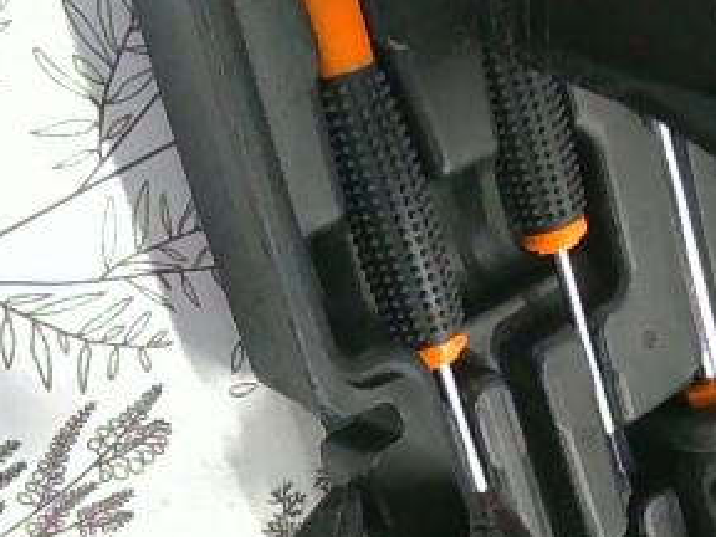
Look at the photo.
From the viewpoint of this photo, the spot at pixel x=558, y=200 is 16.0 centimeters away.
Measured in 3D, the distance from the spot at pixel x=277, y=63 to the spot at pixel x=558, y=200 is 5.2 centimeters.
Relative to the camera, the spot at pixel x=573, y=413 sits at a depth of 15.6 centimeters.
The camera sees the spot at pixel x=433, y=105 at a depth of 14.6 centimeters.
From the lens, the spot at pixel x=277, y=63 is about 13.6 centimeters away.
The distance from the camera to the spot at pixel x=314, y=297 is 13.9 centimeters.
